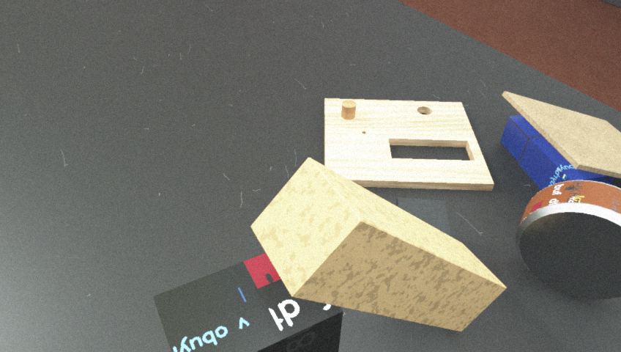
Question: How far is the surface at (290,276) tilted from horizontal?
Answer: 45°

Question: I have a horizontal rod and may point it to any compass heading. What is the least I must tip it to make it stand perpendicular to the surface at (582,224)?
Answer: 0°

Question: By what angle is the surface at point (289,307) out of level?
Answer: 0°

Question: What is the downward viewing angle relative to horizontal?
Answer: 41°

